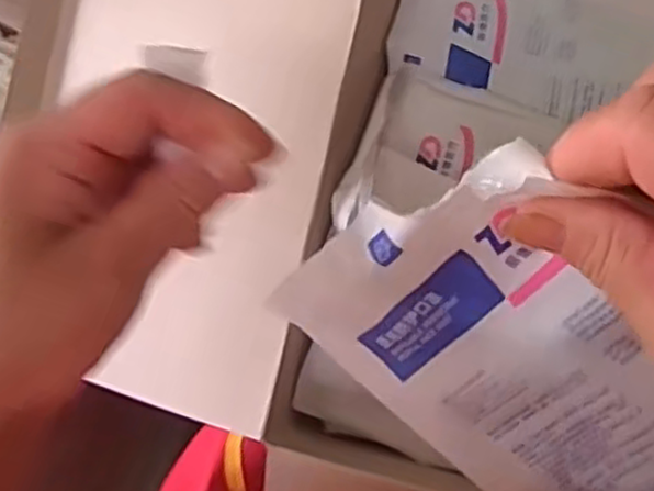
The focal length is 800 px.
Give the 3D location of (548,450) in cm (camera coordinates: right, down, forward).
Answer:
(7.7, 7.1, 27.2)

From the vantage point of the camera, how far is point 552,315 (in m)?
0.24

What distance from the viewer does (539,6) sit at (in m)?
0.40

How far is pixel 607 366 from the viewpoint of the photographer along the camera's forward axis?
24.1 centimetres

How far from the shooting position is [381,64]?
0.41m

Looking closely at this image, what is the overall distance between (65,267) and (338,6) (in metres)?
0.18

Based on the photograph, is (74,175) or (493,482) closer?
(74,175)

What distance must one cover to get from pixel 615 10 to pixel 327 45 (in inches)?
6.22

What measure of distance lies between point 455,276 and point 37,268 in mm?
120

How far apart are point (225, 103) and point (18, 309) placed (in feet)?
0.28

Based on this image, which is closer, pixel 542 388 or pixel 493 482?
pixel 542 388

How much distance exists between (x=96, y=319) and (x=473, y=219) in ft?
0.38

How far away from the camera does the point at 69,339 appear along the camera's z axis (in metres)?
0.24

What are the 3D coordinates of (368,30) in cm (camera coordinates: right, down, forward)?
(2.2, -10.9, 40.1)

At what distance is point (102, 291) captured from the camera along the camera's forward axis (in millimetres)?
243

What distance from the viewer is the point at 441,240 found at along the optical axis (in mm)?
234

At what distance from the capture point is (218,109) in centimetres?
25.8

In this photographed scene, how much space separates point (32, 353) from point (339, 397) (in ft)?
0.56

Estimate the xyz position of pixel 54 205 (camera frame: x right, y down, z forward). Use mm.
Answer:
(-76, -12, 238)

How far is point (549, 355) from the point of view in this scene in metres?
0.24
